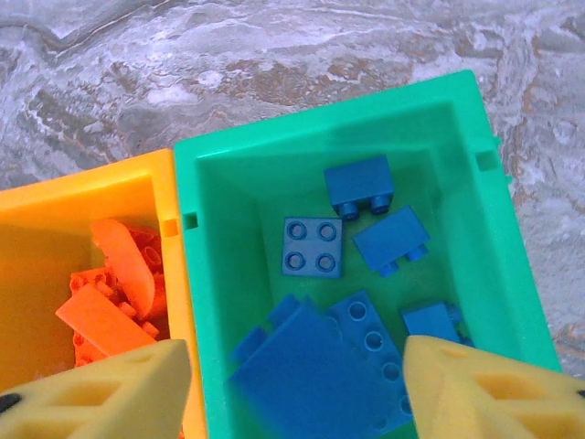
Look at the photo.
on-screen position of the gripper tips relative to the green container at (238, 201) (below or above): below
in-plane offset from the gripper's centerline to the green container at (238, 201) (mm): left: 29, then up: 3
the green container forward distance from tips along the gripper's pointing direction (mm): 99
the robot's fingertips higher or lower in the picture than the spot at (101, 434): higher
